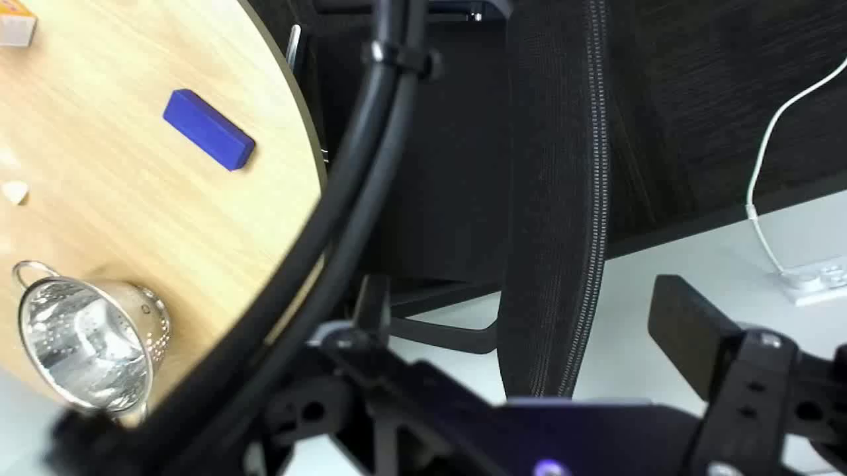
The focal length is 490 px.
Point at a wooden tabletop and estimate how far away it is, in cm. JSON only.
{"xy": [198, 217], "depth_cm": 75.3}
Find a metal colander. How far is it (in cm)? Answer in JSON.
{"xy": [92, 341], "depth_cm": 81.8}
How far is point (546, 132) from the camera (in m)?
0.456
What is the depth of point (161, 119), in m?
0.705
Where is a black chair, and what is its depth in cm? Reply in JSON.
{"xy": [469, 165], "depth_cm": 88.6}
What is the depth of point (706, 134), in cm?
123.0
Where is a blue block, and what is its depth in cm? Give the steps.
Position in the image: (208, 129)
Edge pixels: (169, 98), (247, 160)
Span in the image = √((247 - 169)² + (160 - 98)²) = 100 px
Real span ≈ 13.1 cm
Depth = focal length · real span / span in the image = 490 · 13.1 / 100 = 64.2 cm
